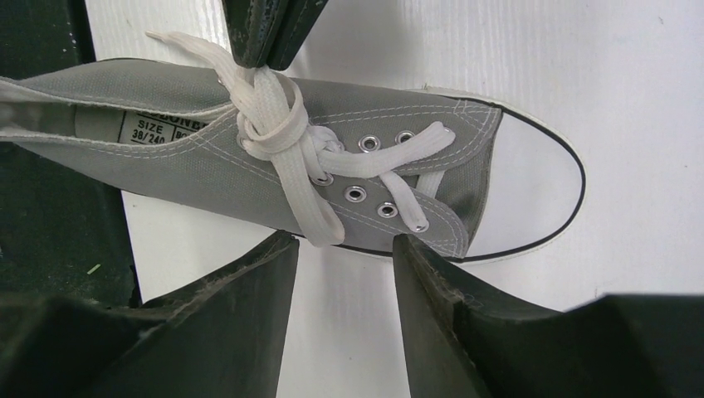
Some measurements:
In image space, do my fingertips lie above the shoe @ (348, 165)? Nope
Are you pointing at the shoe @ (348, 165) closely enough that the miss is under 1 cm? Nope
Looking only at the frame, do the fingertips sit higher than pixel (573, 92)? Nope
